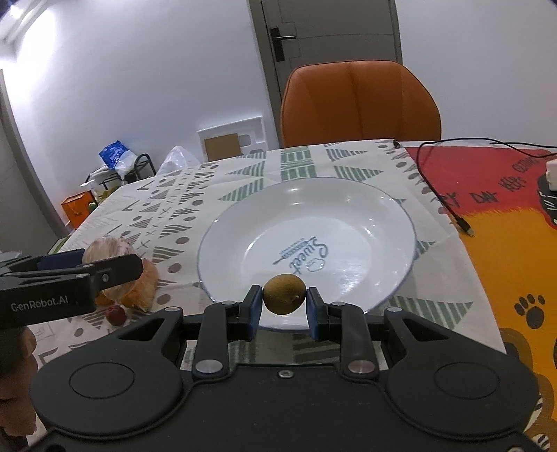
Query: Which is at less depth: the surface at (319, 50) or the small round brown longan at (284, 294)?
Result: small round brown longan at (284, 294)
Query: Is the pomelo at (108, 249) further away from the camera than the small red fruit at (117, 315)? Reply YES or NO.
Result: NO
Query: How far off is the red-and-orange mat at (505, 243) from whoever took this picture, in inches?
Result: 9
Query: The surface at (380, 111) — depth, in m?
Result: 0.68
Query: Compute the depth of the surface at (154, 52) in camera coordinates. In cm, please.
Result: 128
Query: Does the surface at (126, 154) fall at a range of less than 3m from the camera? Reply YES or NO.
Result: YES
